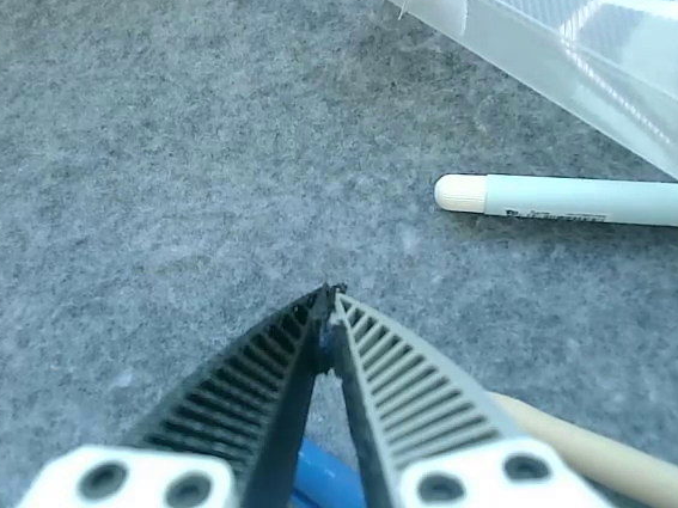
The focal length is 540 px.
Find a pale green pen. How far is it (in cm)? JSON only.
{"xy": [573, 201], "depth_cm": 17.3}
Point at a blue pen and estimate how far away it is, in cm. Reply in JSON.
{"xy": [323, 483], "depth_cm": 14.5}
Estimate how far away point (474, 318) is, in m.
0.166
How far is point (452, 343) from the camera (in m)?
0.164
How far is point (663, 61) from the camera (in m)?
0.190
